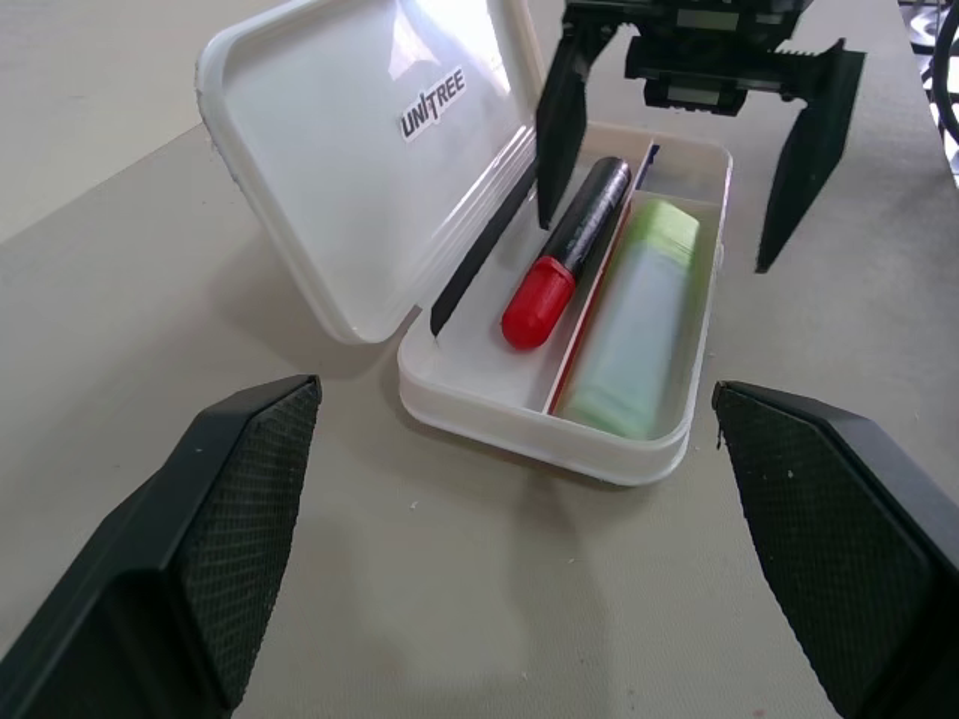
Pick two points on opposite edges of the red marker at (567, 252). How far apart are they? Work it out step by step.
Physical span ≈ 1.4 cm
Opposite edges: (547, 241), (585, 263)
Span in pixels = √((585 - 547)² + (263 - 241)²) = 44 px
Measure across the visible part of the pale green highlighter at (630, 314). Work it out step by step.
Physical span ≈ 2.5 cm
Opposite edges: (598, 304), (679, 330)
Span in pixels = √((679 - 598)² + (330 - 304)²) = 85 px
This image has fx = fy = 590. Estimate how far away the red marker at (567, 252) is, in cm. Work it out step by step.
Depth = focal length · physical span / span in pixels = 590 · 1.4 / 44 = 18.8 cm
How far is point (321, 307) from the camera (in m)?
0.142
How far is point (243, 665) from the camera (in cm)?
6.9
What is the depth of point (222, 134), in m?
0.117
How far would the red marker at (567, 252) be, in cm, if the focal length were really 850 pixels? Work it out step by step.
Depth = focal length · physical span / span in pixels = 850 · 1.4 / 44 = 27.0 cm
